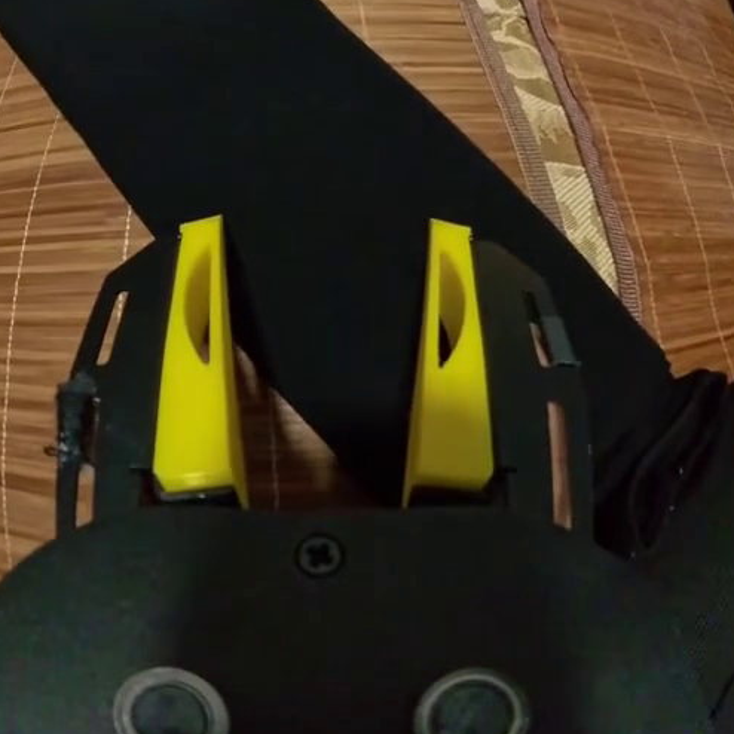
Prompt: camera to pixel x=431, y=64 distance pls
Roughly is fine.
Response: 22 cm.

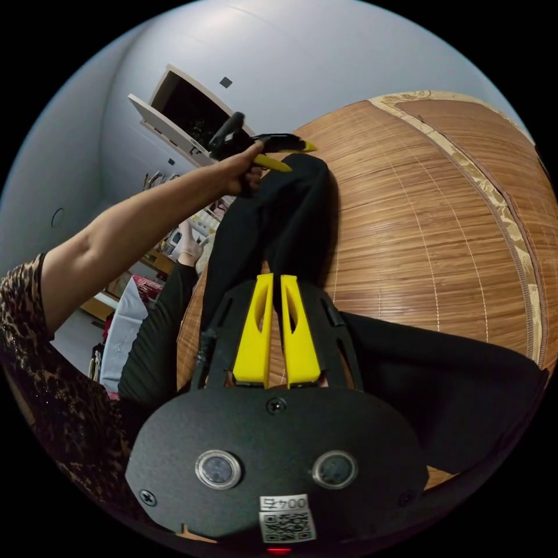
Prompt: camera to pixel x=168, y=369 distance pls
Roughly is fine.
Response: 44 cm.

